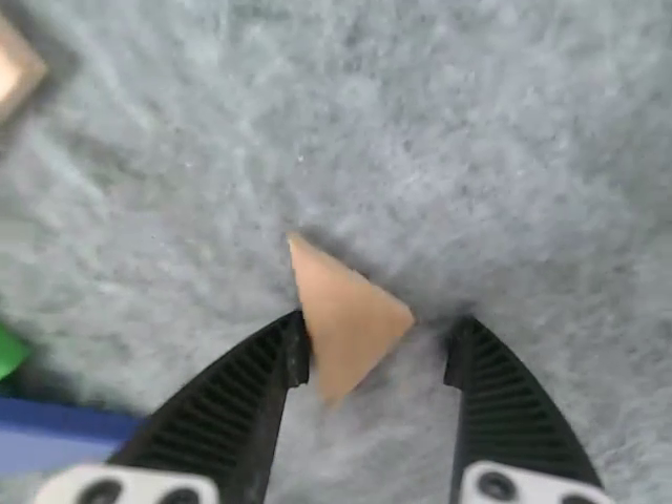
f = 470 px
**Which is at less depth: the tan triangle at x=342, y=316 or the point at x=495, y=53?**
point at x=495, y=53

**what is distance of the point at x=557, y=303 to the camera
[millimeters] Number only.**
116

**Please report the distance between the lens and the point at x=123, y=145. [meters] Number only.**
0.098

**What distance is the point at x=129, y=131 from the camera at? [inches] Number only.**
3.8

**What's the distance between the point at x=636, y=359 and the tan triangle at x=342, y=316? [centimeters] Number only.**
7.7

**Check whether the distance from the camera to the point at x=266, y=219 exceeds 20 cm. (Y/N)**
N

